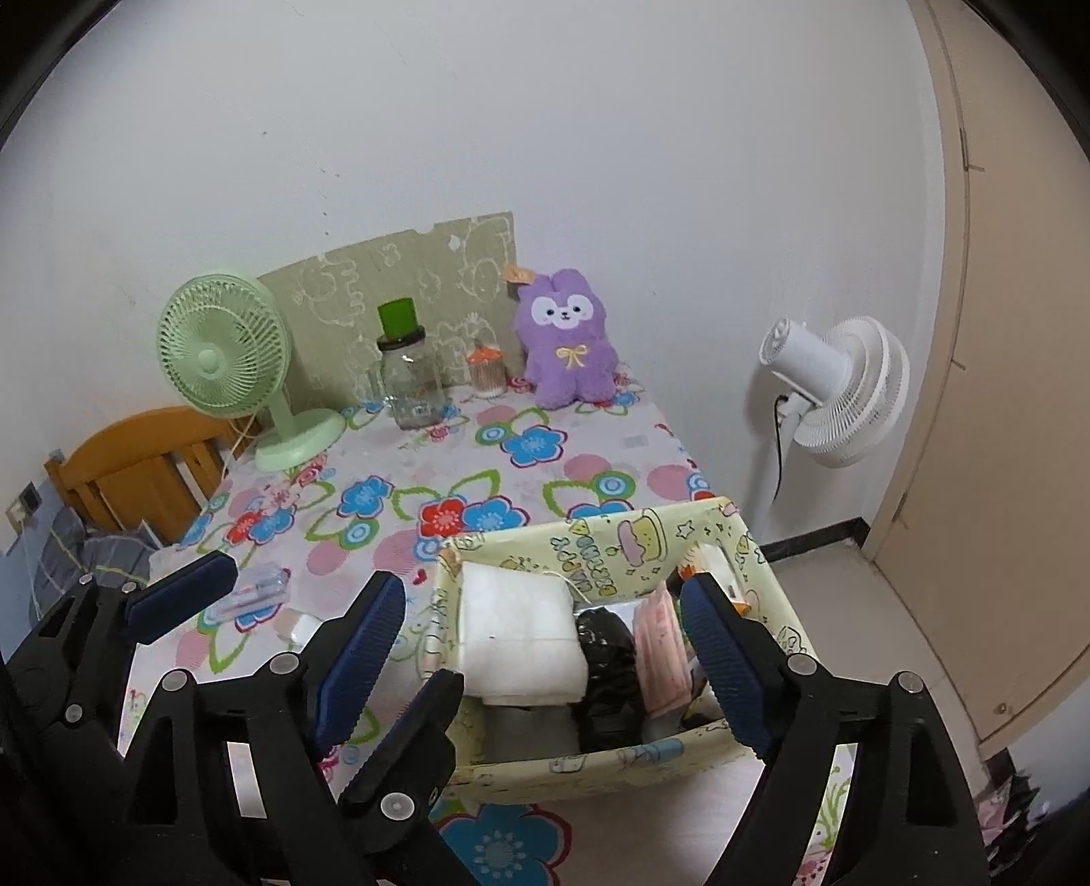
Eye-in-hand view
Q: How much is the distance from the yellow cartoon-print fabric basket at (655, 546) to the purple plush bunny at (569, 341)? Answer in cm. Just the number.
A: 38.0
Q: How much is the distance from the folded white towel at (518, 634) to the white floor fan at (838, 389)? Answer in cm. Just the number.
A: 66.1
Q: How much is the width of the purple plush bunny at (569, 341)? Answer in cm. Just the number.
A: 12.5
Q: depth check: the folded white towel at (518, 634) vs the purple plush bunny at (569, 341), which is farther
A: purple plush bunny
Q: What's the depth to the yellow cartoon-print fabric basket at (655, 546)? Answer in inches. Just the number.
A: 10.8
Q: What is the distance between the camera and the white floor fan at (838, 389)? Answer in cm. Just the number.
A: 57.2
